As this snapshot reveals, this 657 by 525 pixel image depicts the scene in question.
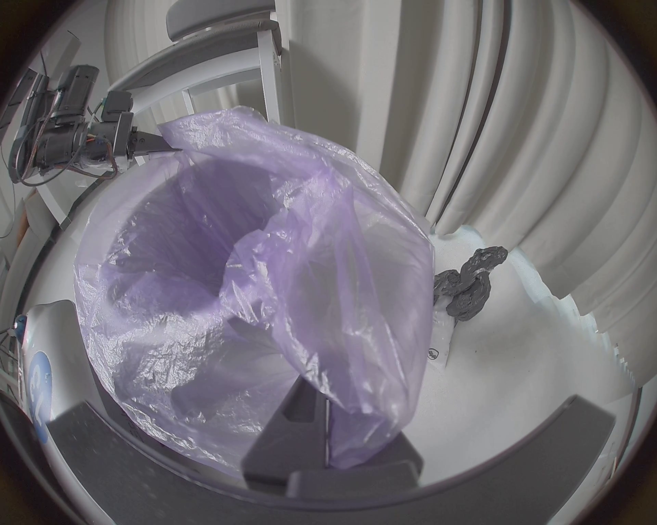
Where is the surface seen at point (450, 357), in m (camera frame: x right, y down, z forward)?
(0.221, 0.171, 0.259)

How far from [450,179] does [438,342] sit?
0.308 metres

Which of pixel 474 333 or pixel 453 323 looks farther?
pixel 474 333

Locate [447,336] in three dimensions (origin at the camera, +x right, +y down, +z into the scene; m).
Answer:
(0.184, 0.114, 0.231)

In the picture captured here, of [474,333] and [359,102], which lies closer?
[474,333]

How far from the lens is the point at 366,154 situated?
383mm

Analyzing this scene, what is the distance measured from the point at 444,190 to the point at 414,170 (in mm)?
76

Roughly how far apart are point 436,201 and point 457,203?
0.048m

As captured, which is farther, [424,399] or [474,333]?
[474,333]

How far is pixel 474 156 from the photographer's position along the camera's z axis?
0.239 meters

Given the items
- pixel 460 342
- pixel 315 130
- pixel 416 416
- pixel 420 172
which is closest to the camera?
pixel 416 416

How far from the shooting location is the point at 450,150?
0.263 metres

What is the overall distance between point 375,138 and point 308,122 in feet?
0.602

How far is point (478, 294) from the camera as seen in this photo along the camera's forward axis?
16.7 centimetres

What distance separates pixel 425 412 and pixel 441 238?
1.317 ft

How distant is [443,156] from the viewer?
0.894 ft

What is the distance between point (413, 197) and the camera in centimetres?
37.6

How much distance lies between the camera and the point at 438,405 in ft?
0.698

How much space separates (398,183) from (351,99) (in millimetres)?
250

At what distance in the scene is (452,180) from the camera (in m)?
0.295

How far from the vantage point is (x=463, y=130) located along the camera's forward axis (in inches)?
8.62

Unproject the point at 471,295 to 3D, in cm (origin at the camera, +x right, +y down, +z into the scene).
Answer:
(17.2, 3.9, 17.7)

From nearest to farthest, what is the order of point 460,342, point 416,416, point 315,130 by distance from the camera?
1. point 416,416
2. point 460,342
3. point 315,130
